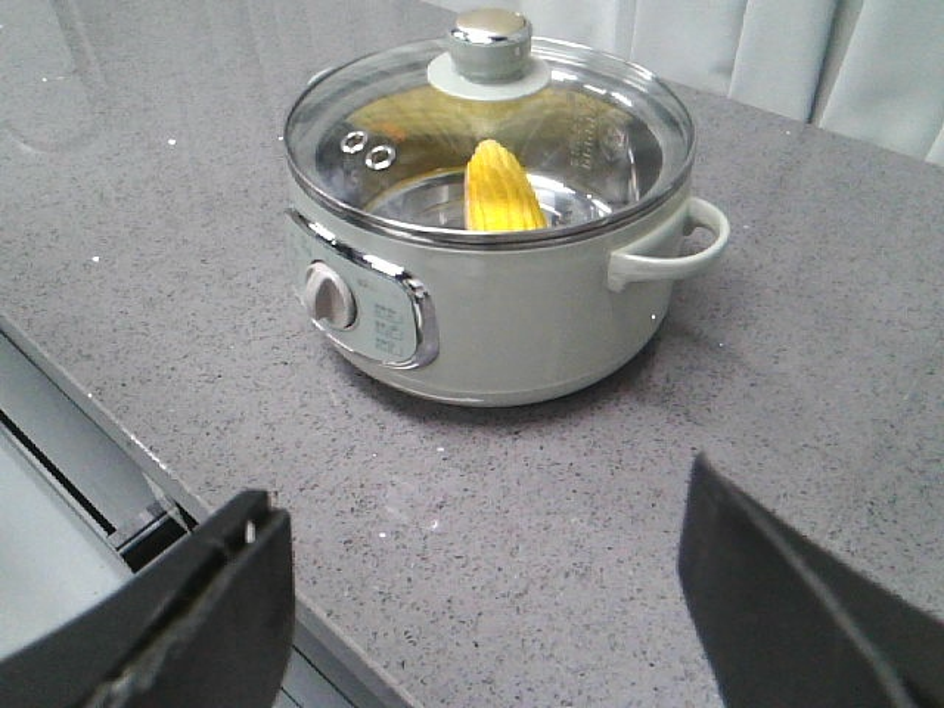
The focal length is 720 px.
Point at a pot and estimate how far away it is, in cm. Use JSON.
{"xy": [460, 316], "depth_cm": 36.9}
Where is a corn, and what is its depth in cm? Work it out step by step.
Position in the image: (499, 195)
Edges: (465, 185), (530, 185)
Size in pixels = 530 - 465 = 65 px
Actual size ≈ 4.4 cm
Depth = focal length * actual size / size in pixels = 720 * 4.4 / 65 = 48.7 cm
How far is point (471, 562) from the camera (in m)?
0.374
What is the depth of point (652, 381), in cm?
46.4
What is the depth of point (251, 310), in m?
0.516
